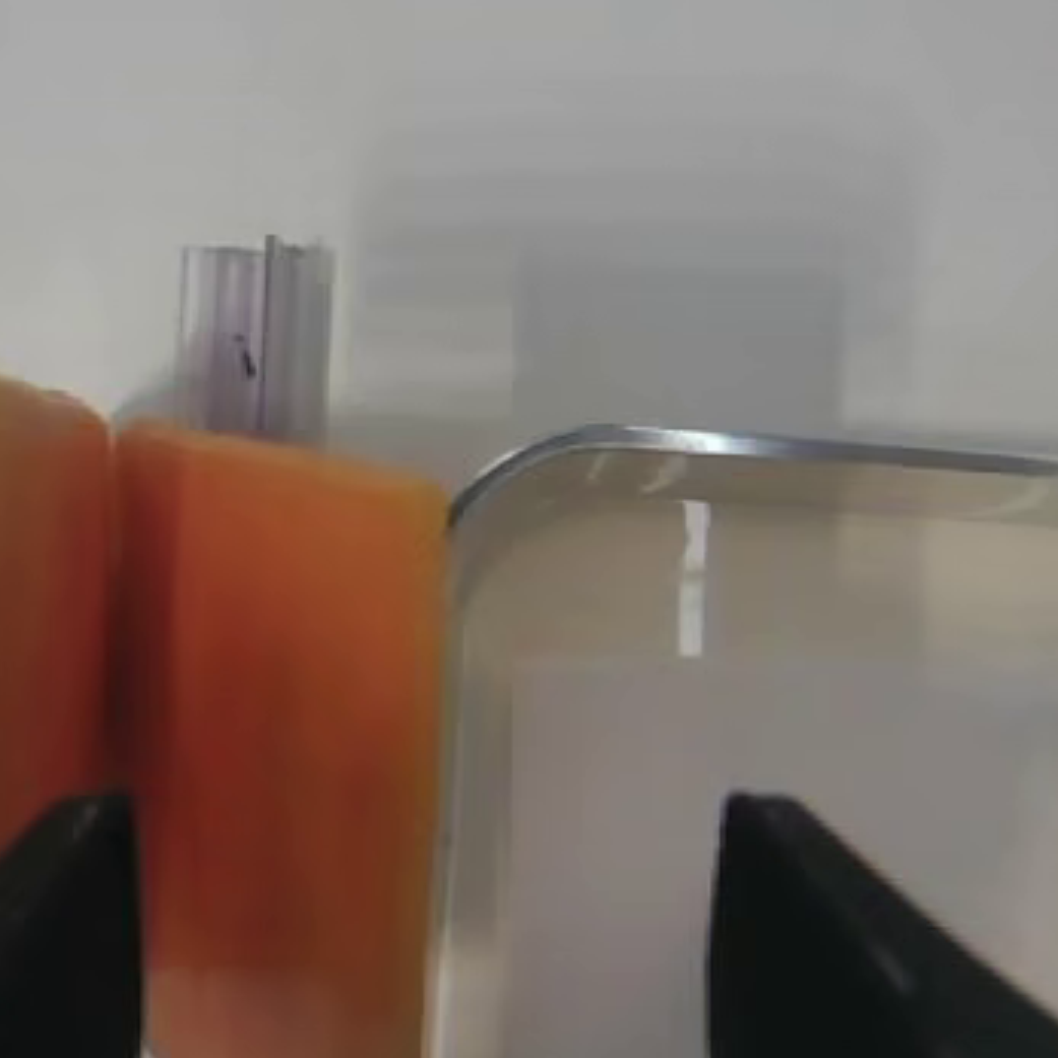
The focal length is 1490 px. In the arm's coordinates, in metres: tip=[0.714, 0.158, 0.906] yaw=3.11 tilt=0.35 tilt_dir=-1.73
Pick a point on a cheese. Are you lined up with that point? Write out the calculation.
Cheese: at (263, 791)
Spot straight below the gripper: (412, 781)
Error right in the picture: about -0.016 m
Error up in the picture: about -0.006 m
Picture right, in the arm's axes = (cos(yaw), sin(yaw)) = (cos(3.11), sin(3.11)) = (-1.000, 0.032)
Picture up, in the arm's axes = (-sin(yaw), cos(yaw)) = (-0.032, -1.000)
Move = error right * picture right + error up * picture up = -0.016 * (-1.000, 0.032) + (-0.006) * (-0.032, -1.000) = (0.016, 0.005) m
Target = tip + move = (0.714, 0.158) + (0.016, 0.005) = (0.730, 0.163) m
Length of the move = sqrt(0.016^2 + 0.005^2) = 0.017 m
Lined up (within 0.02 m)? 0.017 < 0.02, so yes
